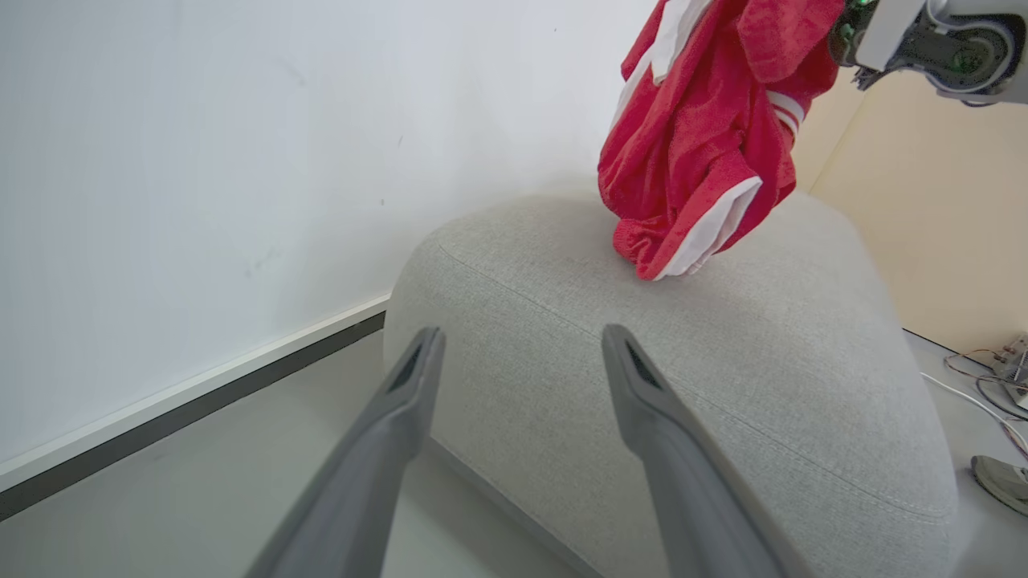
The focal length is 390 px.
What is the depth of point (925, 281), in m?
1.046
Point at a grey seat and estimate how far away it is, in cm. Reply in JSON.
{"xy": [768, 334], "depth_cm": 34.1}
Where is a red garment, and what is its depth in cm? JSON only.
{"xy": [701, 135], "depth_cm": 29.2}
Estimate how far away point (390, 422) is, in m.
0.076
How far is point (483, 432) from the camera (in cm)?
40.4
